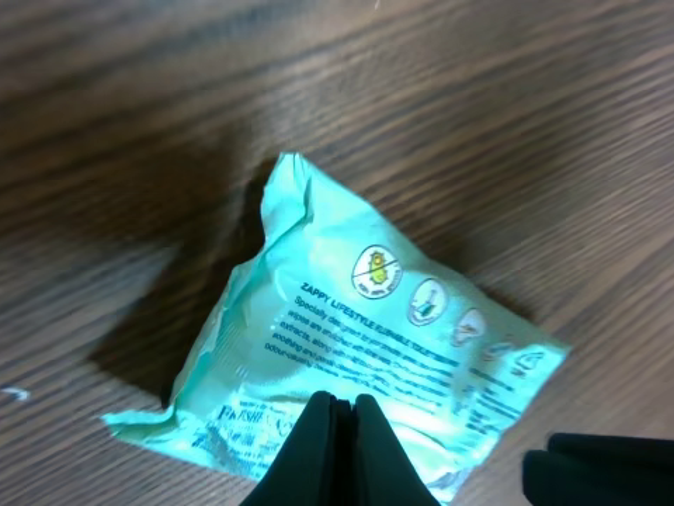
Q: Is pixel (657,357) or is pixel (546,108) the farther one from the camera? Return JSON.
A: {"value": "pixel (657,357)"}
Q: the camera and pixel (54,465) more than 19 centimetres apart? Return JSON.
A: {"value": false}
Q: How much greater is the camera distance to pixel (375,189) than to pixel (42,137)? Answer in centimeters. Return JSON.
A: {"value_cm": 3.2}
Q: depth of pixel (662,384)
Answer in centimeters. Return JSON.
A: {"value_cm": 22.2}
